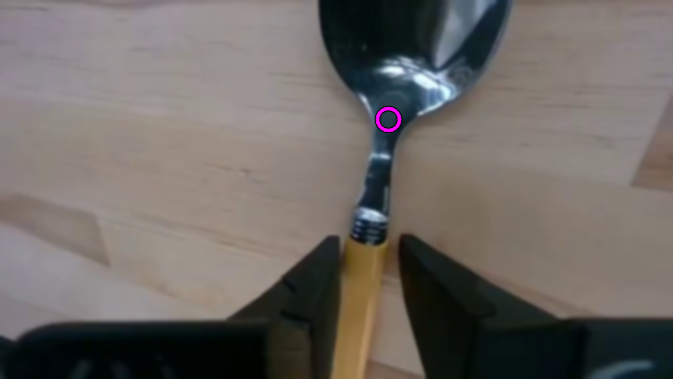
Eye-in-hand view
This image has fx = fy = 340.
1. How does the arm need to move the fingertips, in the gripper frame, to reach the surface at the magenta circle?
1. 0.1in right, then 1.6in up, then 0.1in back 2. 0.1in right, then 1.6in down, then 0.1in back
1
